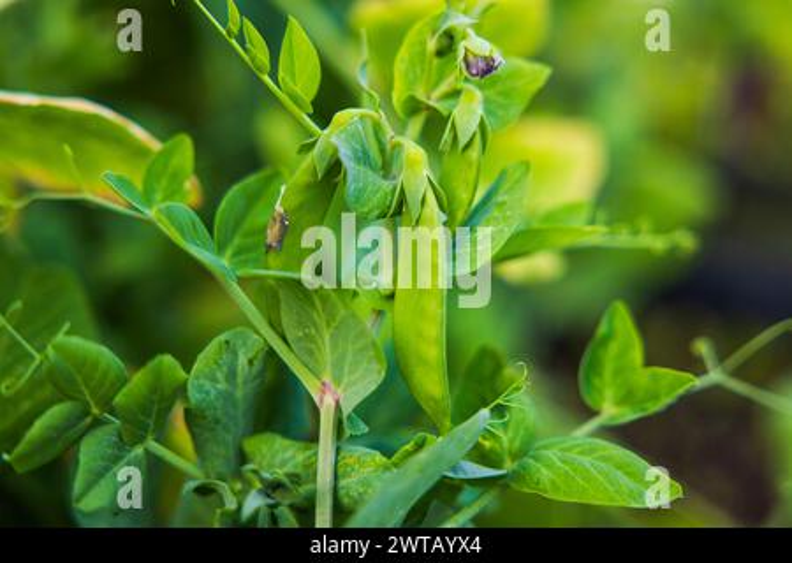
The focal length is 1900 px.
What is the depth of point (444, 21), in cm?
53.3
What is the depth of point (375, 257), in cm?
51.9
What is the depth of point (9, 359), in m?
0.566
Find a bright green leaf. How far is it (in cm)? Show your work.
Pixel: (588, 474)
Edges: (516, 465), (680, 486)
Size in the image = sqrt((680 - 516)**2 + (486 - 465)**2) = 165 px
True size ~ 4.6 cm
Distance = focal length * true size / size in the image = 1900 * 4.6 / 165 = 53.0 cm
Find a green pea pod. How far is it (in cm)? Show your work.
Pixel: (423, 319)
Edges: (426, 192), (442, 431)
Size in the image = sqrt((442 - 426)**2 + (431 - 192)**2) = 240 px
True size ~ 6.4 cm
Distance = focal length * true size / size in the image = 1900 * 6.4 / 240 = 50.7 cm
